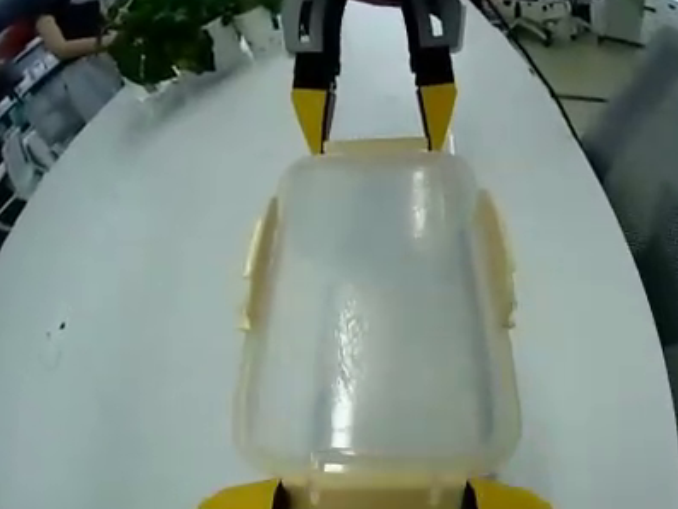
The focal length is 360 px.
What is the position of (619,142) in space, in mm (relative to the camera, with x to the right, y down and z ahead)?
(269, -127, 270)

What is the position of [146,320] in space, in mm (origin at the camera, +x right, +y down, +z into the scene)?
(-188, 55, 310)

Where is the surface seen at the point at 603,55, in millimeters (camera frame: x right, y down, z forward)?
(2062, -1808, 2089)

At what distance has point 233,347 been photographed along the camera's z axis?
262mm

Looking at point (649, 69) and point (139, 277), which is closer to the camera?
point (649, 69)

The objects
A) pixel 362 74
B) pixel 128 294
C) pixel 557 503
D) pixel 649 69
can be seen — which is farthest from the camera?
pixel 362 74

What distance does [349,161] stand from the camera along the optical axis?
0.566ft

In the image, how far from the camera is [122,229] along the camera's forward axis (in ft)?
1.408

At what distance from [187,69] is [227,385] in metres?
0.658

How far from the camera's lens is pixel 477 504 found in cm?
7.6

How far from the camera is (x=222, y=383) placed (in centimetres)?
24.6

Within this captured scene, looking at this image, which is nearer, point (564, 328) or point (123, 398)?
point (564, 328)

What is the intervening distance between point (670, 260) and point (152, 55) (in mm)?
885

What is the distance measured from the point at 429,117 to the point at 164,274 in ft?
0.936

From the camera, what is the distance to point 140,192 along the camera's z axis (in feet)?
1.550

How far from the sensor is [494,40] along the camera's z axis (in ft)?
1.716

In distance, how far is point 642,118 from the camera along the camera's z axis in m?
0.236

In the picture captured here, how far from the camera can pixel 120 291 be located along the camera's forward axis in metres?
0.351

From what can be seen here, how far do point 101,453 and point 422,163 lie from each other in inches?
13.44

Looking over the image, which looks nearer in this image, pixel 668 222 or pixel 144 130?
pixel 668 222

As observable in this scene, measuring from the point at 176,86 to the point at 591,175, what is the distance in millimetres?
883

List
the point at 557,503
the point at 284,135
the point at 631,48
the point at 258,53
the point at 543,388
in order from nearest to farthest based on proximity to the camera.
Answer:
the point at 557,503 → the point at 543,388 → the point at 284,135 → the point at 258,53 → the point at 631,48

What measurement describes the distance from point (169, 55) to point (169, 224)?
1.456 feet
